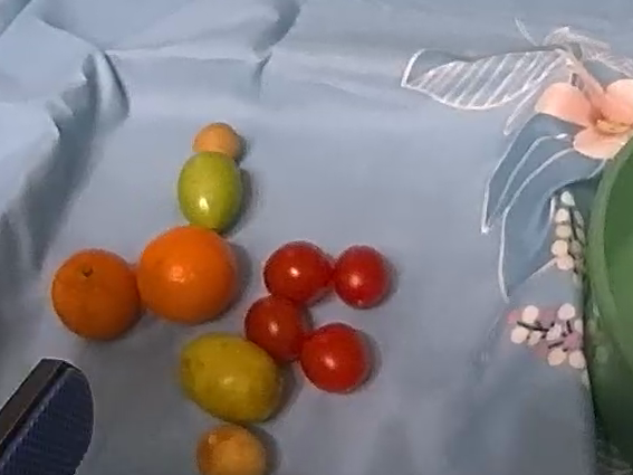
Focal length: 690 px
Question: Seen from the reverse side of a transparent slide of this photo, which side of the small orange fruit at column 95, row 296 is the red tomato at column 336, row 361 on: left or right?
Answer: left

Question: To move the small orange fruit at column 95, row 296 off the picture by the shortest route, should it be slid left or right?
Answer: left

